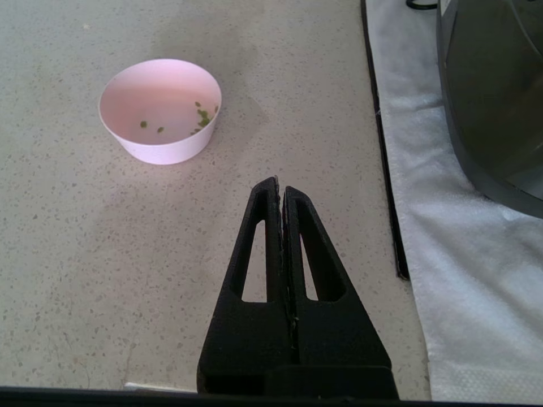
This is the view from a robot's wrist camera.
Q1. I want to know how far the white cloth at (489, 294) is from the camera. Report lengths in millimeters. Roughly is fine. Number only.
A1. 314

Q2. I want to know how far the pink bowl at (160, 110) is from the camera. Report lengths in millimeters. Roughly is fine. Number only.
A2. 399

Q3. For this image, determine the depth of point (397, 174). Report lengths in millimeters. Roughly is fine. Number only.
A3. 369

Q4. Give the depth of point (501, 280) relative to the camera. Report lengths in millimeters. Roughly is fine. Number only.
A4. 321

